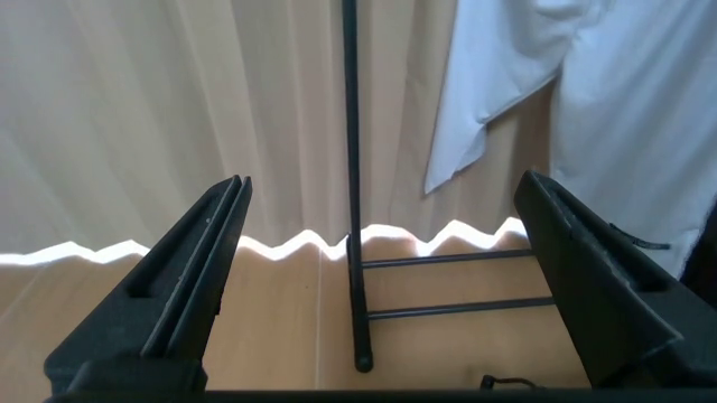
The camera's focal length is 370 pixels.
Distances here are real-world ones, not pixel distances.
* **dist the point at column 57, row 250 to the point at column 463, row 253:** 1.229 meters.
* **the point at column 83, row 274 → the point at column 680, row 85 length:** 1.472 meters.
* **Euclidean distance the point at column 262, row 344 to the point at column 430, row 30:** 0.796 meters.
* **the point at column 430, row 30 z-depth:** 0.735 meters.
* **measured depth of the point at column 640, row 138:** 0.626 meters.
